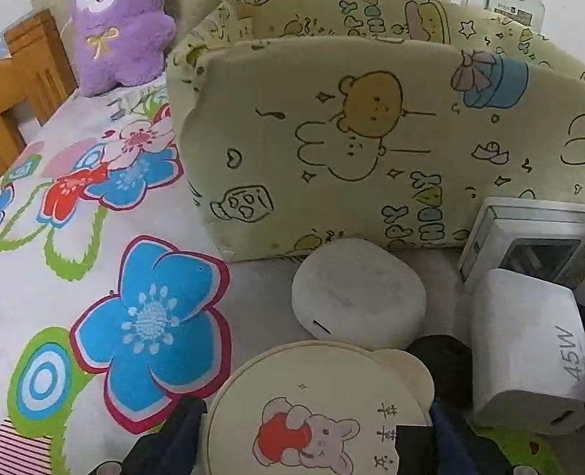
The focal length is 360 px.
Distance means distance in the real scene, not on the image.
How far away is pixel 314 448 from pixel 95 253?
0.16 meters

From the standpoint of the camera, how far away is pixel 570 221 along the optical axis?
0.12 metres

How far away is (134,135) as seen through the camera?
27.2 cm

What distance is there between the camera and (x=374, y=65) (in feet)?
0.31

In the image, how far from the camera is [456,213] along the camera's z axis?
5.44 inches

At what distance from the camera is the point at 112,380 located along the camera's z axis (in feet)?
0.42

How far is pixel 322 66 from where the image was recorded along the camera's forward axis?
0.315 feet

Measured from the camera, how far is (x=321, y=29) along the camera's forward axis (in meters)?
0.21

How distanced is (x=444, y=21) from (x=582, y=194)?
16.1cm

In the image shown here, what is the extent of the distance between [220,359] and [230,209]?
0.06m

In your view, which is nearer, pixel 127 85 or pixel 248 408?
pixel 248 408

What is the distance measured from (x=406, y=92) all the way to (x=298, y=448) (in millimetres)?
113

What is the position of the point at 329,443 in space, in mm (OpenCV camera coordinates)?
(11, 60, 91)

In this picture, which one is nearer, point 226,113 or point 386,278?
point 226,113

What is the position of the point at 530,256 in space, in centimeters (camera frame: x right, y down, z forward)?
(9.9, 0.3, 12.5)

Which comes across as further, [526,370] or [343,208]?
[343,208]

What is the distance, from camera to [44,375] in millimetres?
132
